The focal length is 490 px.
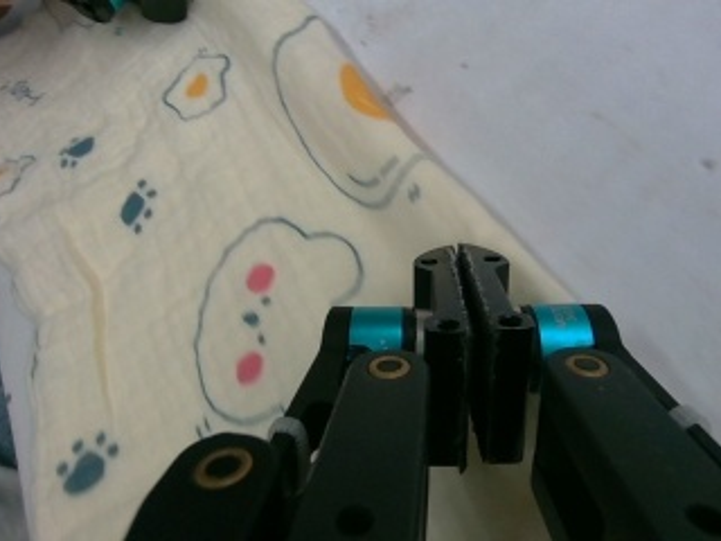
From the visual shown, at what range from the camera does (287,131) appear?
156mm

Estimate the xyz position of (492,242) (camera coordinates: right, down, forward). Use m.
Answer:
(0.031, -0.007, 0.113)

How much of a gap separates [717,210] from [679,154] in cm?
1.5

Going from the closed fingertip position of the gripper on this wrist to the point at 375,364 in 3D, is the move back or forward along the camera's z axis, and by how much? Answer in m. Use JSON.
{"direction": "back", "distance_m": 0.039}

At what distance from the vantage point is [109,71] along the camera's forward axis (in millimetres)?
216

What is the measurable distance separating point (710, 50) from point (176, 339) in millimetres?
156

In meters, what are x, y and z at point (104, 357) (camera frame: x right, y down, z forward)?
(-0.078, 0.027, 0.158)

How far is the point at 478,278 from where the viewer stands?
85mm

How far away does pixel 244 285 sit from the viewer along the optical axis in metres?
0.142

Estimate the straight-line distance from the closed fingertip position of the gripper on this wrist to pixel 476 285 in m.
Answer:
0.027

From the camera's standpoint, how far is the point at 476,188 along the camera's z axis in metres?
0.120

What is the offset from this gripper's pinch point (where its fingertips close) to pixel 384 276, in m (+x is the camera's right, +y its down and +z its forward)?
(-0.013, -0.005, 0.012)

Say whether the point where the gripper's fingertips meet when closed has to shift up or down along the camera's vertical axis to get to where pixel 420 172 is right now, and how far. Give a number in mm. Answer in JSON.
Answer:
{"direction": "up", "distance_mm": 32}

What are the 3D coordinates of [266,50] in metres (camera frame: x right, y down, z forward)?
(-0.032, -0.077, 0.175)

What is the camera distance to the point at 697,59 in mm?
106

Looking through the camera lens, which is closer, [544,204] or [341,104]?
[544,204]

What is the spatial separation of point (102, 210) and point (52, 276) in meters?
0.029

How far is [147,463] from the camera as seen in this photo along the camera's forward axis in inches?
5.36

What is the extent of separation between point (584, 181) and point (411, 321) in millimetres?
56

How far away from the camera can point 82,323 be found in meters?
0.168

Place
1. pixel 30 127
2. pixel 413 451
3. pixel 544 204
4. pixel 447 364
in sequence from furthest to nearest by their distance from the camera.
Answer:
pixel 30 127, pixel 544 204, pixel 447 364, pixel 413 451

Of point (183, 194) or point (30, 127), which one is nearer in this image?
point (183, 194)

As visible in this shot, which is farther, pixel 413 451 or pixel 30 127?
pixel 30 127

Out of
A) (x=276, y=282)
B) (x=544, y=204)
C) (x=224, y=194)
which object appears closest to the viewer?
(x=544, y=204)

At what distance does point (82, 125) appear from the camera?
211 millimetres

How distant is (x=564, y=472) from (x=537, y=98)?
93 mm

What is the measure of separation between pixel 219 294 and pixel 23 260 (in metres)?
0.100
